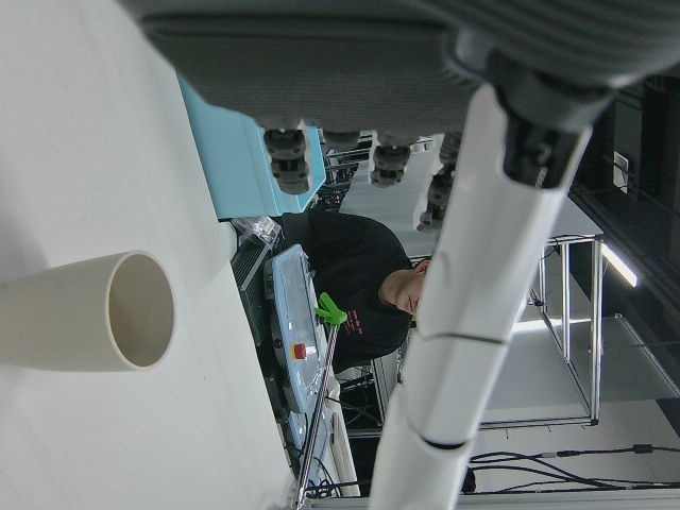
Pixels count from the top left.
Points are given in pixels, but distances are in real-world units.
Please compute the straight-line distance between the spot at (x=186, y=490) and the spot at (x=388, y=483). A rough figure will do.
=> Roughly 0.50 metres.
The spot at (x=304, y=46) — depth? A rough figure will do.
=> It's 0.07 metres away.
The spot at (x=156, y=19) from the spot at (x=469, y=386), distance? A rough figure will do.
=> About 0.08 metres, straight-line.
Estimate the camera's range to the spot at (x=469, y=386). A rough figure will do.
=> I'd estimate 0.09 metres.
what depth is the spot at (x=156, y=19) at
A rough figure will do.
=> It's about 0.07 metres away.
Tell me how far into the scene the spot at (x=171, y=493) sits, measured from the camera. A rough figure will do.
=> Its depth is about 0.50 metres.
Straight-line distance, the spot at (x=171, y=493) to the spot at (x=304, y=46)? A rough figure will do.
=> Estimated: 0.54 metres.
